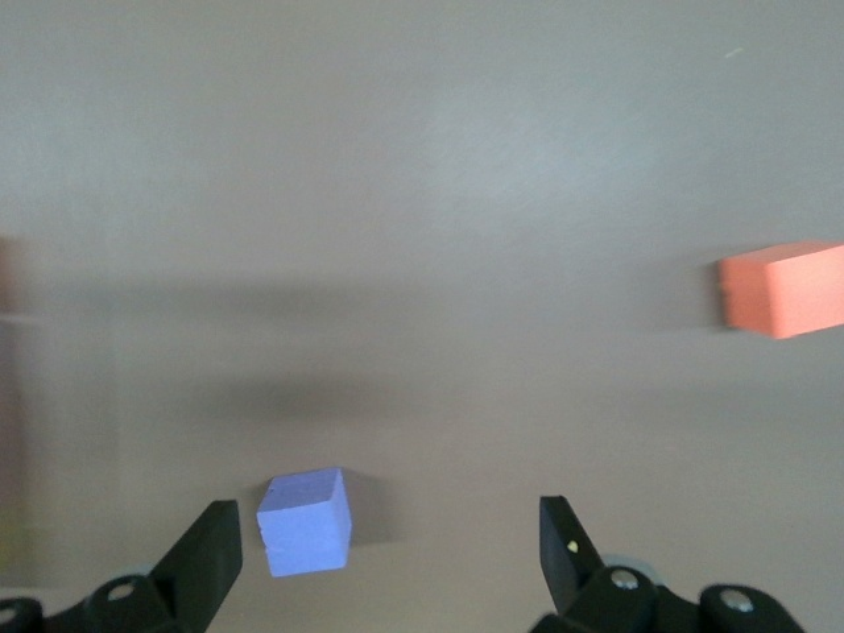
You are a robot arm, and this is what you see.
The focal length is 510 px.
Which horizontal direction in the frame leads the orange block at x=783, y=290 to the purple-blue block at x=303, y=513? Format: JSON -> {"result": "left"}
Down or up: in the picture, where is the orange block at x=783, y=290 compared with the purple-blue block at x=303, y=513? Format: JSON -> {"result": "up"}
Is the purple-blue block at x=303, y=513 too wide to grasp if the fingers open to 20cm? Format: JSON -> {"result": false}
